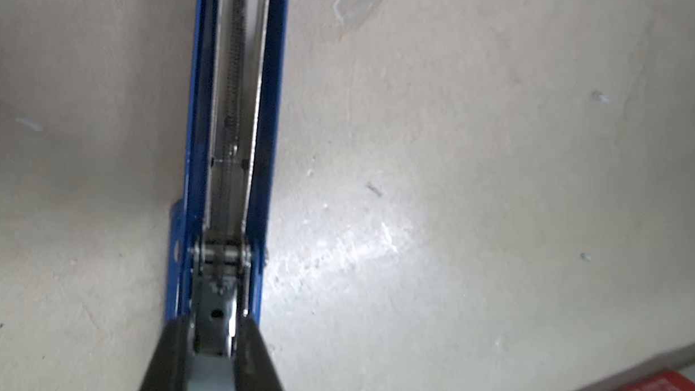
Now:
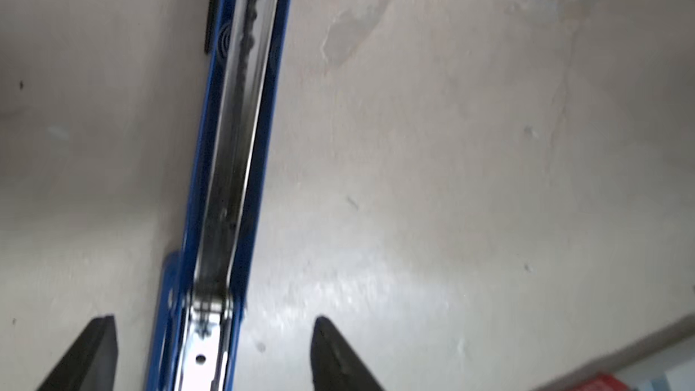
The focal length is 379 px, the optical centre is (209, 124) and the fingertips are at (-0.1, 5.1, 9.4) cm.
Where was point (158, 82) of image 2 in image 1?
[139, 58]
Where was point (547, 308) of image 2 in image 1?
[605, 300]
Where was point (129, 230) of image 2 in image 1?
[118, 227]
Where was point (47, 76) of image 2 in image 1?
[9, 58]
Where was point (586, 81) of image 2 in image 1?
[678, 29]
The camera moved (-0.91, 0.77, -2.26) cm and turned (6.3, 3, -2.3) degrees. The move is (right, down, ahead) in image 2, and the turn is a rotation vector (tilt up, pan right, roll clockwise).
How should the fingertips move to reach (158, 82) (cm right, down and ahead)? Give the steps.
Same point in image 1: (139, 58)
Lens distortion: small
With the camera's turn undone = (139, 58) rotated by (-6.3, -3, 2.3) degrees = (121, 97)
Disparity in x = 121 − 158 = -37 px
Pixels from centre = 121 − 209 = -88 px
Depth = (focal length × move right − pixels from centre × move ahead) / disparity = (379 × (-0.91) − (-88) × (-2.26)) / (-37) = (-344.89 − 198.88) / (-37) = -543.77 / (-37) = 14.7 cm
Right of the camera = (x − centre x) × depth / focal length = (158 − 209) × 14.7 / 379 = -2.0 cm
Down from the camera = (y − centre y) × depth / focal length = (82 − 124) × 14.7 / 379 = -1.6 cm
From the fingertips = (right, down, depth) − fingertips = (-2.0, -1.6, 14.7) − (-0.1, 5.1, 9.4) = (-1.9, -6.7, 5.3) cm
Is that point where the fingertips would close? no
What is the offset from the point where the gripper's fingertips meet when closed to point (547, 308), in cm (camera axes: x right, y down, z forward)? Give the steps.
Same point in image 1: (605, 300)
Lens distortion: small
With the camera's turn undone = (605, 300) rotated by (-6.3, -3, 2.3) degrees = (579, 358)
Disparity in y = 358 − 308 = 50 px
Pixels from centre = 358 − 124 = 234 px
Depth = (focal length × move down − pixels from centre × move ahead) / disparity = (379 × 0.77 − 234 × (-2.26)) / 50 = (291.83 − (-528.84)) / 50 = 820.67 / 50 = 16.4 cm
Right of the camera ≈ 14.7 cm
Down from the camera ≈ 7.5 cm
From the fingertips = (right, down, depth) − fingertips = (14.7, 7.5, 16.4) − (-0.1, 5.1, 9.4) = (14.8, 2.4, 7.0) cm
Is that point where the fingertips would close? no
